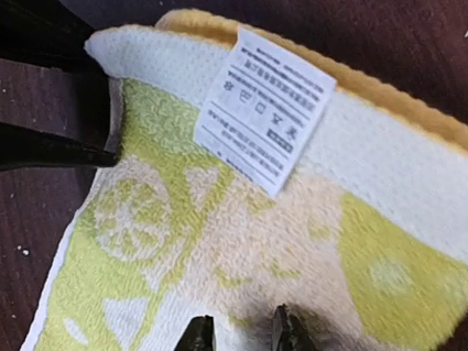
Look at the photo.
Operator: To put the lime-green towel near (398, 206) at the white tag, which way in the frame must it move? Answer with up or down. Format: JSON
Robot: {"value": "up"}
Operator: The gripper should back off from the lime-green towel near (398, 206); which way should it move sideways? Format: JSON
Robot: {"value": "left"}
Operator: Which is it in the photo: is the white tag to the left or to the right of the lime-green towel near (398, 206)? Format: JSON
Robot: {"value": "left"}
